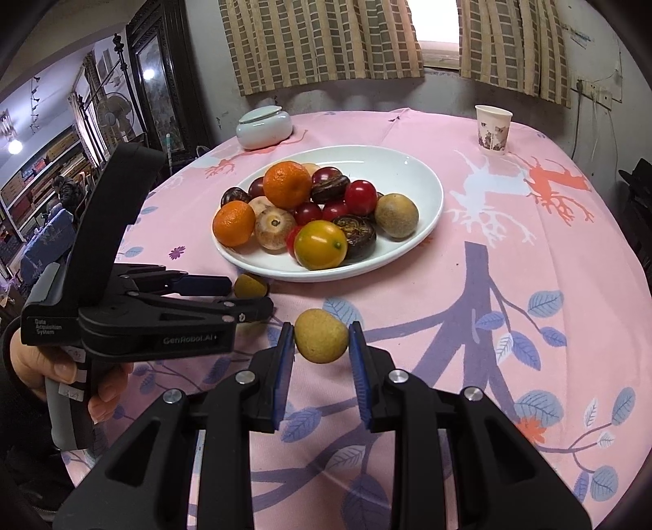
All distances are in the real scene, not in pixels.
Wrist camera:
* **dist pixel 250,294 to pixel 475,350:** 7 inches
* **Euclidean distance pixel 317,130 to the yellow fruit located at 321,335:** 21 inches
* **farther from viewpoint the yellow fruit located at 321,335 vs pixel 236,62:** pixel 236,62
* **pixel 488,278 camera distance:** 7 inches
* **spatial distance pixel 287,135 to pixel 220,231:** 17 inches
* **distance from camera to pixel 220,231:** 9 inches
